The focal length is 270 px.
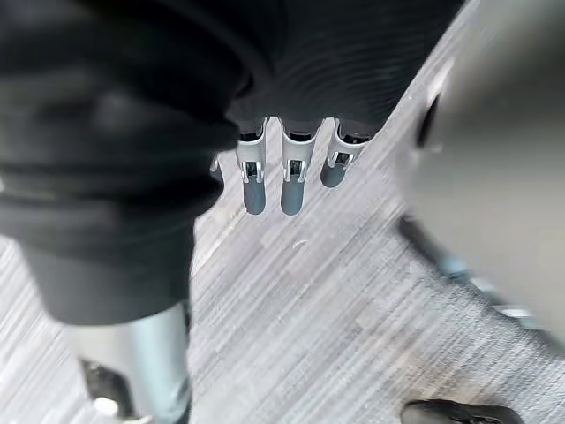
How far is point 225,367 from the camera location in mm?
636

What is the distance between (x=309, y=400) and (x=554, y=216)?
0.556 meters

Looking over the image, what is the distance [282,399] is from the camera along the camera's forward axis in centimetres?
56.7

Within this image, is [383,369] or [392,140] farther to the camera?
[392,140]

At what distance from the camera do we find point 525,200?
5.78 inches

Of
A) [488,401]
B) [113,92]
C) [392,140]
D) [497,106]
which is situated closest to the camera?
[113,92]

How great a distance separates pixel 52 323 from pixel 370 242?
114.7 cm

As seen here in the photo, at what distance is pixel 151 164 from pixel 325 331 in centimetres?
58.4

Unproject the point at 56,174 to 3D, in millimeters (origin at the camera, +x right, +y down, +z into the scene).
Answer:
(-33, -7, 39)

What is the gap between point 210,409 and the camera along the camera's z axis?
0.629 meters

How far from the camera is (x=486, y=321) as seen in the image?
0.461m

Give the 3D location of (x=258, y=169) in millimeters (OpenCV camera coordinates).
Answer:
(-9, -27, 136)

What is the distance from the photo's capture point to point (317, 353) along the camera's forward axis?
0.559 meters

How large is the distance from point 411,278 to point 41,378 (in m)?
1.253

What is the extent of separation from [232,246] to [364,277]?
1.105ft

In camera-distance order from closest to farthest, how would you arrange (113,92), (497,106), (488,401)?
(113,92) < (497,106) < (488,401)

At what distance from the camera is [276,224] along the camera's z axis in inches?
26.01

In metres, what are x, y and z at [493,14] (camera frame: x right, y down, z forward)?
(0.119, -0.113, 0.142)

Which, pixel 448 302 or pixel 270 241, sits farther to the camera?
pixel 270 241

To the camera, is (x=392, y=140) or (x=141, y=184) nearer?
(x=141, y=184)

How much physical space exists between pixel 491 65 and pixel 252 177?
0.471 ft

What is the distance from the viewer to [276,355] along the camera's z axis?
1.942ft

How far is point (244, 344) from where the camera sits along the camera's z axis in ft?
2.063
